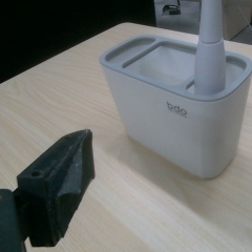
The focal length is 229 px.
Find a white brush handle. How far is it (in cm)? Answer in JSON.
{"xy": [210, 49], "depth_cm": 15.0}
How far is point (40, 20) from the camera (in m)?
0.885
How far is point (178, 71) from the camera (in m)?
0.267
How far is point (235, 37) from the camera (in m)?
1.750
